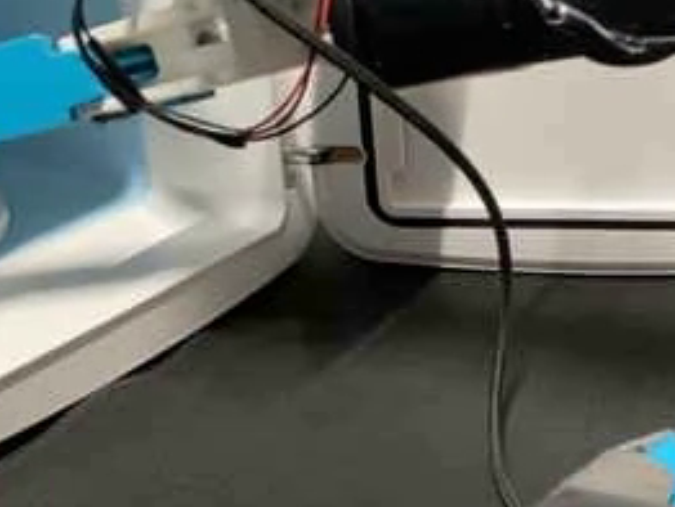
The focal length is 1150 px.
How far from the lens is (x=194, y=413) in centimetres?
44.9

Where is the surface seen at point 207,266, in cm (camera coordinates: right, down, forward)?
(-5.6, 0.6, 52.2)

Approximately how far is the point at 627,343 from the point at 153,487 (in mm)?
199

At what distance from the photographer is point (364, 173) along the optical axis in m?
0.558

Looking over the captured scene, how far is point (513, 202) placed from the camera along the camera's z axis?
0.545 metres

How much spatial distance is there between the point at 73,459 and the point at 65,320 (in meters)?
0.071

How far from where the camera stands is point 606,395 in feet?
1.404

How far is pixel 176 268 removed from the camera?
521mm

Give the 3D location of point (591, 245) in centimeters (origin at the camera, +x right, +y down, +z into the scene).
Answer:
(11.9, -0.4, 53.4)

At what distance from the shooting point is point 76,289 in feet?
1.672

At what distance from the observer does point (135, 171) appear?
0.613 m

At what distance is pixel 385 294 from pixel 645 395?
0.502 ft

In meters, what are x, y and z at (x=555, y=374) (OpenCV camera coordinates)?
(0.086, 0.048, 0.448)

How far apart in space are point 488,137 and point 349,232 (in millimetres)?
87

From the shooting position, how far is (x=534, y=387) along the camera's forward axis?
0.441 meters

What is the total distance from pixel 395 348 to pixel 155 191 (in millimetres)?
181

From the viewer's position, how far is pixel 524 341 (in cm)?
48.0

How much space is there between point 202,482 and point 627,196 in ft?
0.806
